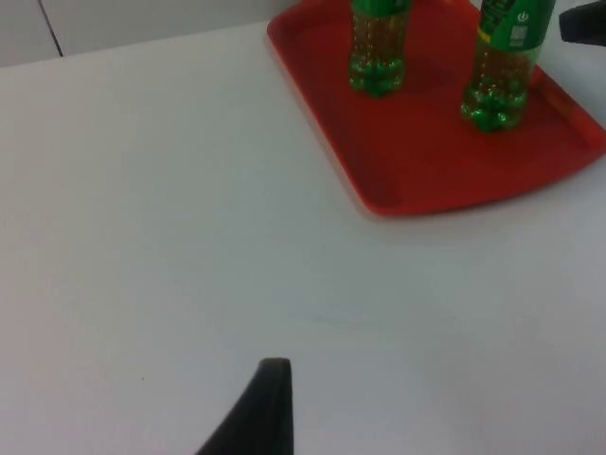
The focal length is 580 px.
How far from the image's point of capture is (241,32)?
720 millimetres

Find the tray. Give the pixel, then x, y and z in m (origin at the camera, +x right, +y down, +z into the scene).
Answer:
(426,171), at (0.114, -0.064, 0.553)

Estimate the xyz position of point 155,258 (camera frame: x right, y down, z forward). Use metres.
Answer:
(-0.129, 0.017, 0.496)

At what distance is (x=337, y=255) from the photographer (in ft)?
1.621

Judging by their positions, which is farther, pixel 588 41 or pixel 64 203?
pixel 64 203

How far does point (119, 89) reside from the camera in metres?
0.649

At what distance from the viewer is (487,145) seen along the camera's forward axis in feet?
1.885

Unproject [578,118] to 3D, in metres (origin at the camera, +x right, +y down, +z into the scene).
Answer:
(0.272, -0.120, 0.588)

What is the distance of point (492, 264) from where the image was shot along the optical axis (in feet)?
1.593

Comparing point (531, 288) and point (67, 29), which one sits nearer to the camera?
point (531, 288)

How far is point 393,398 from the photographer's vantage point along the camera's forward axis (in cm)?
41.2

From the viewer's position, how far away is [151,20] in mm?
686

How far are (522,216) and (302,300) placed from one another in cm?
21.3

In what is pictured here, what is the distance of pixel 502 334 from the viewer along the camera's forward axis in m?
0.443

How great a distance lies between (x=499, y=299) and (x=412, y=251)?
3.13 inches

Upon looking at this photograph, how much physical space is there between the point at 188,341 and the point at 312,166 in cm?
21.5

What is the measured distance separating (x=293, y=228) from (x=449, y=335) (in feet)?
0.532

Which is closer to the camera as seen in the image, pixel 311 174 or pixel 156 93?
pixel 311 174
